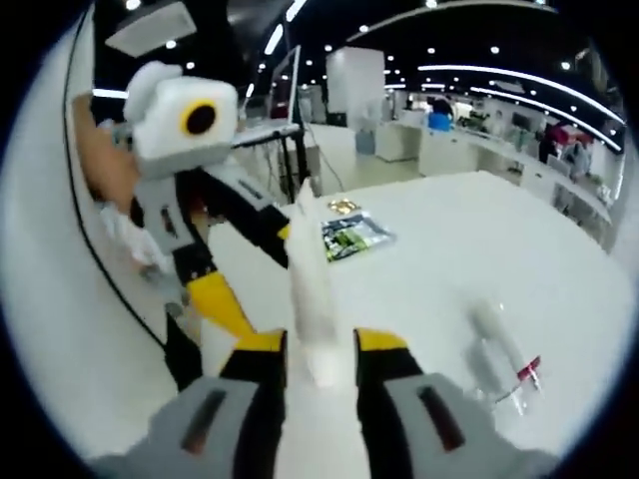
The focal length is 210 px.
Q1. Seen from the camera, which is farther off, the surface at x=155, y=138 or the surface at x=231, y=238?
1. the surface at x=231, y=238 2. the surface at x=155, y=138
A1. 1

Q2. Seen from the camera, which is farther off, the surface at x=331, y=76 or the surface at x=277, y=307?
1. the surface at x=331, y=76 2. the surface at x=277, y=307
A2. 1

Q3. Seen from the camera, which is farther off, the surface at x=332, y=58 or the surface at x=482, y=257?
1. the surface at x=332, y=58 2. the surface at x=482, y=257
A3. 1

Q4. How long would a straight line from the surface at x=155, y=138 to the surface at x=277, y=307 be?
1. 12.0 cm 2. 92.4 cm 3. 23.7 cm 4. 46.8 cm
A4. 3

Q5. Guess how far the surface at x=161, y=152 is from the lens.
1. 9.5 cm 2. 6.0 cm
A5. 1

Q6. In the actual world, the surface at x=332, y=58 is how far from the surface at x=482, y=257?
1. 243.1 cm 2. 492.6 cm
A6. 2

Q7. How far is the surface at x=331, y=76 located from the surface at x=231, y=238?
1. 1557.0 cm 2. 1051.6 cm 3. 479.6 cm 4. 710.2 cm
A7. 3

